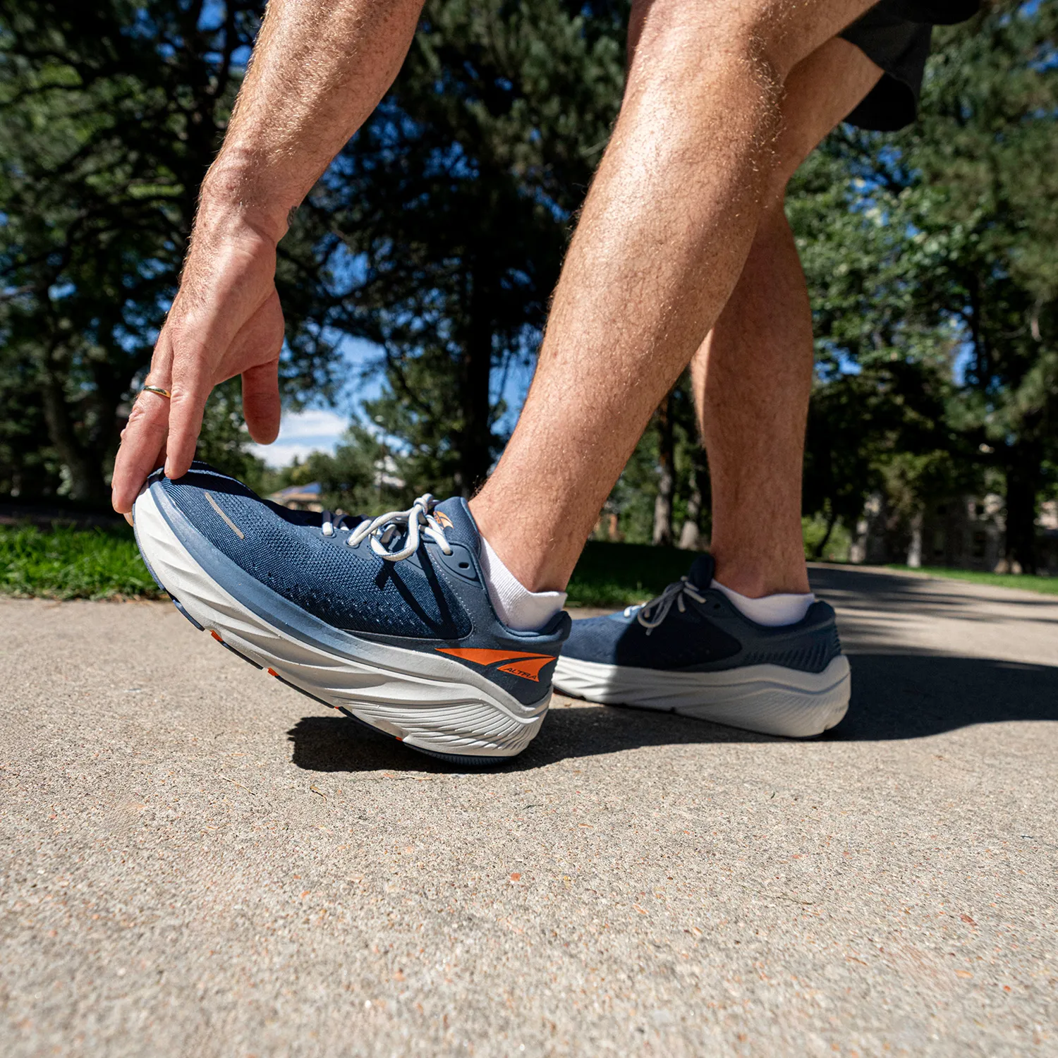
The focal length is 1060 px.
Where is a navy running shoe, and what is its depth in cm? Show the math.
Position in the image: (355, 611)
Opposite edges: (137, 503), (546, 704)
Apparent size = sqrt((546 - 137)^2 + (704 - 503)^2) = 456 px
Real size ≈ 30.0 cm
Distance = focal length * real size / apparent size = 1060 * 30.0 / 456 = 69.7 cm
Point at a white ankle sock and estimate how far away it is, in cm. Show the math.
Position in the image: (769, 606)
Opposite edges: (709, 585), (807, 611)
Apparent size = sqrt((807 - 709)^2 + (611 - 585)^2) = 101 px
Real size ≈ 8.7 cm
Distance = focal length * real size / apparent size = 1060 * 8.7 / 101 = 91.3 cm
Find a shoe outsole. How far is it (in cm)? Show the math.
Position in the image: (348, 713)
Opposite edges: (142, 554), (494, 767)
Apparent size = sqrt((494 - 142)^2 + (767 - 554)^2) = 411 px
Real size ≈ 27.5 cm
Distance = focal length * real size / apparent size = 1060 * 27.5 / 411 = 70.9 cm
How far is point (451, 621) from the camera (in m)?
0.707
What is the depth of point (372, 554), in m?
0.711
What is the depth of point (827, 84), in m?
0.927
